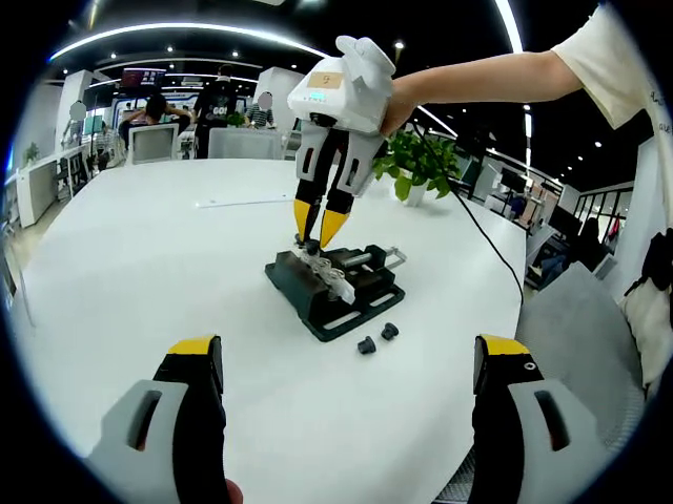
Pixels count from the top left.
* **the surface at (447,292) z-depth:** 351 mm
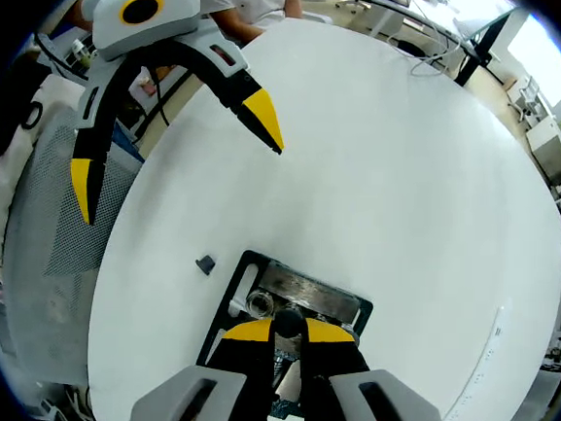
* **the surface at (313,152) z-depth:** 223 mm
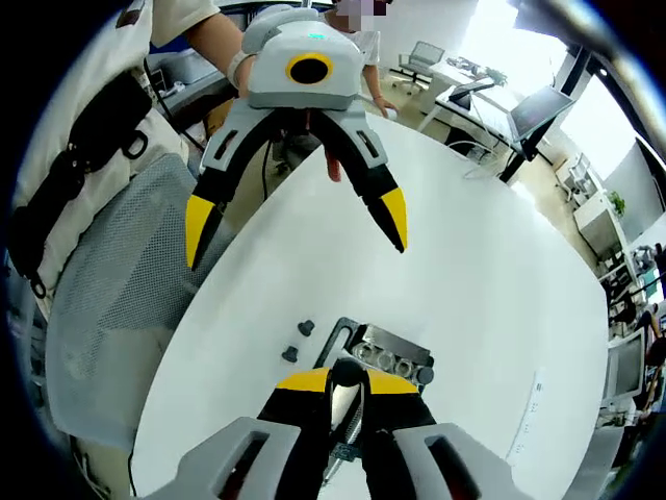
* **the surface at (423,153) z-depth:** 437 mm
